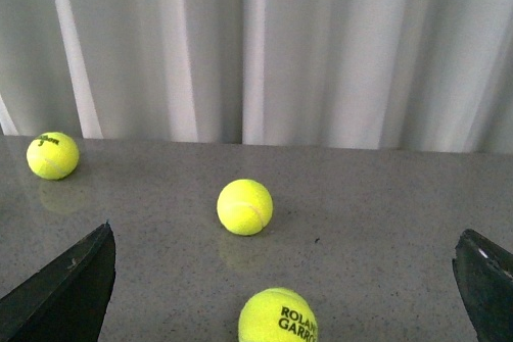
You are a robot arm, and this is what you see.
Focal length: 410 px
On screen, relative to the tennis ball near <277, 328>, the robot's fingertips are higher.
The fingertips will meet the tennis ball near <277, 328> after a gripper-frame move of 1.8 centimeters to the right, 22.2 centimeters down and 13.5 centimeters forward.
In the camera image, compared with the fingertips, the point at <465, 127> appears higher.
